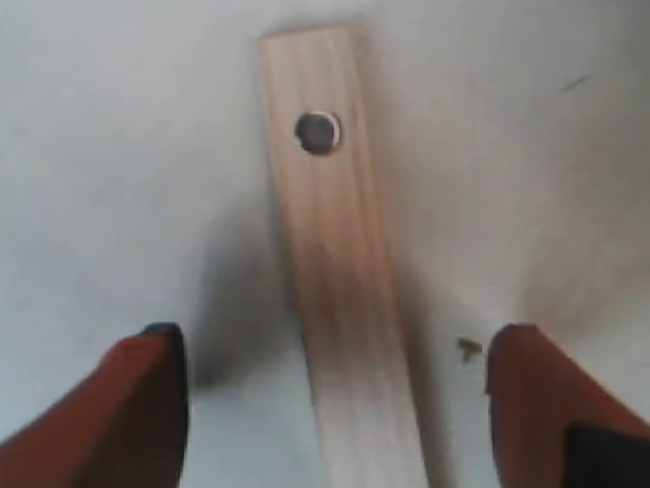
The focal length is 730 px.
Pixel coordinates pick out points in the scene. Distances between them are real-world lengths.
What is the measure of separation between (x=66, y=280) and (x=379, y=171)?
57 millimetres

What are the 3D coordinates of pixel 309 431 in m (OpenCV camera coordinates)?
(-0.003, 0.033, 0.135)

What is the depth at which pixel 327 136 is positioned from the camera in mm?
122

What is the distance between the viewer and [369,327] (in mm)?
126

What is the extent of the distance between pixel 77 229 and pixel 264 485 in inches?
2.18

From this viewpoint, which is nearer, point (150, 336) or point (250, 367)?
point (150, 336)

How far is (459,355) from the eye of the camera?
0.136 m

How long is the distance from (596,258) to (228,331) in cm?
6.9

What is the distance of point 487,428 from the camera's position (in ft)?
0.451

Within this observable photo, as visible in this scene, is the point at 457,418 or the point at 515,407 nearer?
the point at 515,407

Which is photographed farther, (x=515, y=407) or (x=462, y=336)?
(x=462, y=336)

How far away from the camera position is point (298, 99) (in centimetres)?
12.1

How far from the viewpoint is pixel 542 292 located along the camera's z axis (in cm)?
13.6

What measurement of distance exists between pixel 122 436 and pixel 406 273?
60mm

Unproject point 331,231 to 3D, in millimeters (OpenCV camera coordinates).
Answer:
(1, -2, 123)

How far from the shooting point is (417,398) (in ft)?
0.444

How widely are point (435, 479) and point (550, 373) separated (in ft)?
0.150

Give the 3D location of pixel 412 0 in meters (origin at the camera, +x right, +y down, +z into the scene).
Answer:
(0.016, -0.043, 0.128)

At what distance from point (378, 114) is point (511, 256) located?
1.41 inches

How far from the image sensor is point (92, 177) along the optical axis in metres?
0.126

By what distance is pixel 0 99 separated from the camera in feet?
0.403
